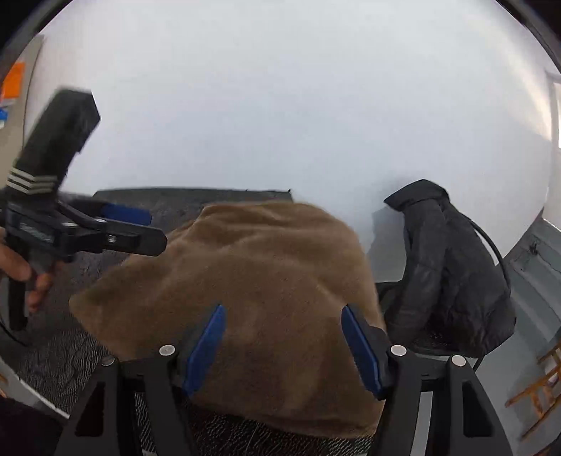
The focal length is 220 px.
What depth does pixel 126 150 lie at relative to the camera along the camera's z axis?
65.0cm

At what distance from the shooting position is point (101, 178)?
675 millimetres

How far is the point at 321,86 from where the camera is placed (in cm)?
59.1

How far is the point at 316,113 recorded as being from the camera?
64.0 cm

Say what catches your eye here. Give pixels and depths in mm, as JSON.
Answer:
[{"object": "black jacket", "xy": [454, 271], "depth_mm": 430}]

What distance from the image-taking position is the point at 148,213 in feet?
0.807

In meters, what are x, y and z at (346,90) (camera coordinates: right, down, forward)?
(0.212, -0.451, 0.594)

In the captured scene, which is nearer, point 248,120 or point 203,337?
point 203,337

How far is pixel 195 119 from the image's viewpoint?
0.628m

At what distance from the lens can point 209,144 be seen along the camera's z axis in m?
0.678

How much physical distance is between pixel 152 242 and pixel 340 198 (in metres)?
0.730

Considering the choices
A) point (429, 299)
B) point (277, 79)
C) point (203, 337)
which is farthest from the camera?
point (277, 79)

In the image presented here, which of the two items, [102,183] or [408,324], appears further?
[102,183]

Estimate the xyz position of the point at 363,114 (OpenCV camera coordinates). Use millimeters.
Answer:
(278, -389, 638)

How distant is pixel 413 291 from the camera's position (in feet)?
1.508

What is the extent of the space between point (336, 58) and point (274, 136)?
1.129ft

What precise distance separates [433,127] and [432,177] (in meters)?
0.219

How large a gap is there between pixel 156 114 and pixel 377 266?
3.727ft
